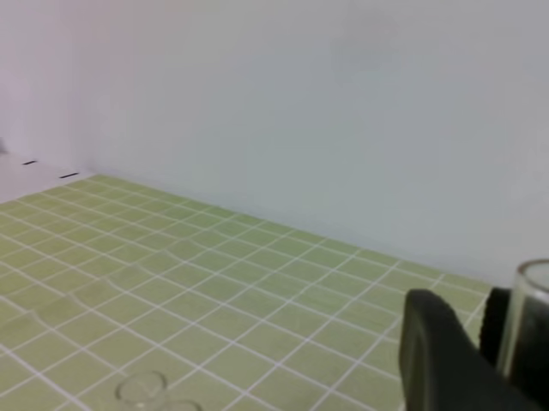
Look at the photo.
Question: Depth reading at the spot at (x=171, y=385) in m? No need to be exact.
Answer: 0.38 m

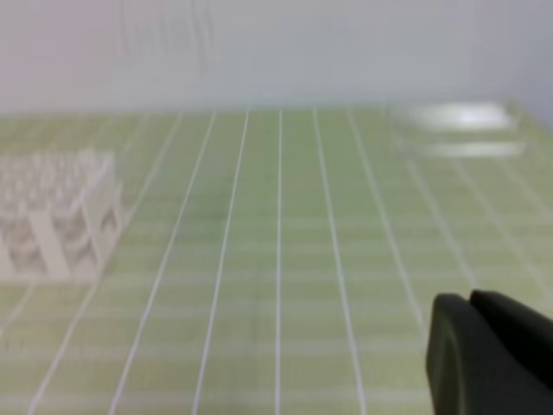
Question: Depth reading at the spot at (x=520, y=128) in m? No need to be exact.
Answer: 0.64 m

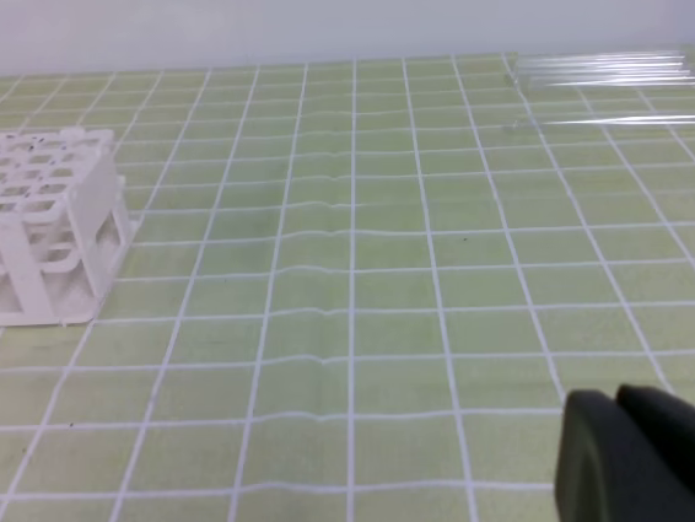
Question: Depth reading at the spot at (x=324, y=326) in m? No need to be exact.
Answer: 0.38 m

